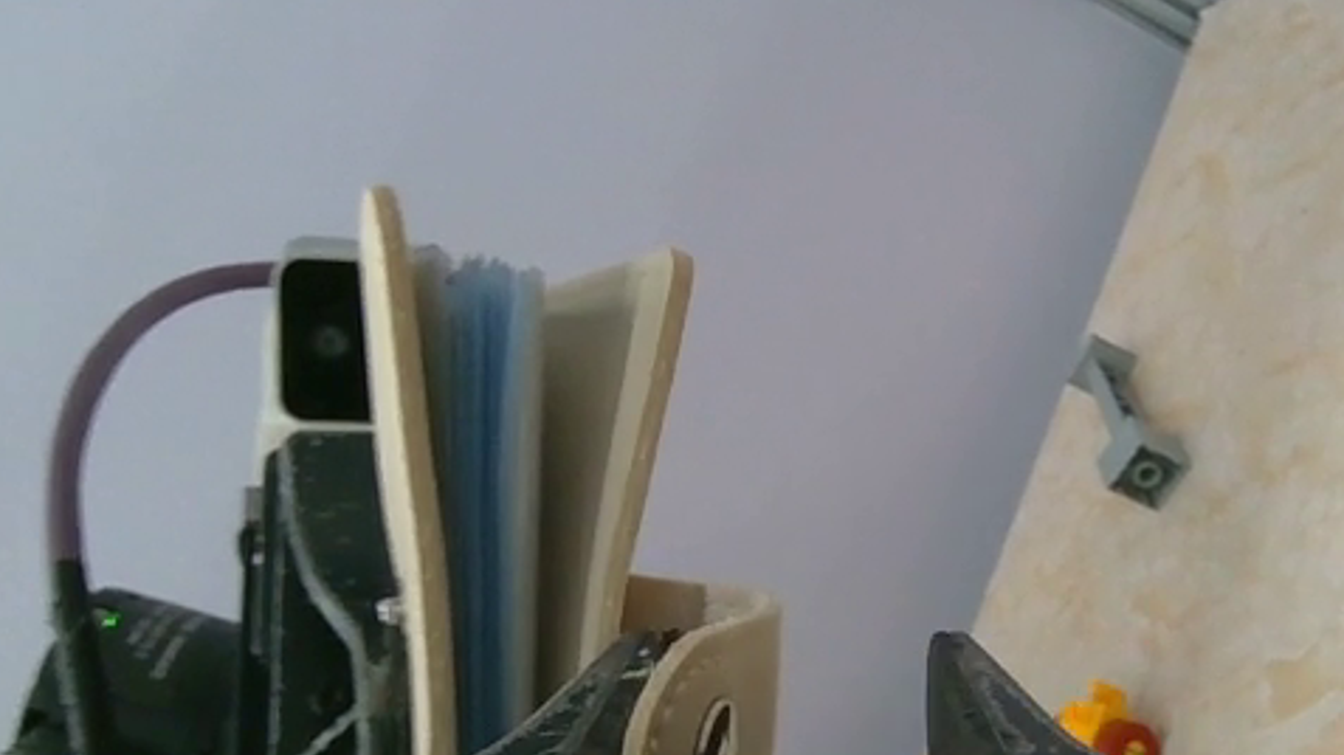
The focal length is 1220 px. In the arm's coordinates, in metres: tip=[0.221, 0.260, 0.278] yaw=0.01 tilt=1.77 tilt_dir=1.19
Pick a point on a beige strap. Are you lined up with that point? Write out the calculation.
Beige strap: at (700, 742)
Going straight down, the gripper lands at: (796, 658)
Gap right in the picture: about -0.002 m
Gap up in the picture: about -0.021 m
Picture right, in the arm's axes = (cos(yaw), sin(yaw)) = (cos(0.01), sin(0.01)) = (1.000, 0.010)
Picture up, in the arm's axes = (-sin(yaw), cos(yaw)) = (-0.010, 1.000)
Move = gap right * picture right + gap up * picture up = -0.002 * (1.000, 0.010) + (-0.021) * (-0.010, 1.000) = (-0.002, -0.021) m
Goal = tip + move = (0.221, 0.260) + (-0.002, -0.021) = (0.219, 0.239) m
Length of the move = sqrt((-0.002)^2 + (-0.021)^2) = 0.021 m
Lined up (within 0.02 m)? 0.021 >= 0.02, so no
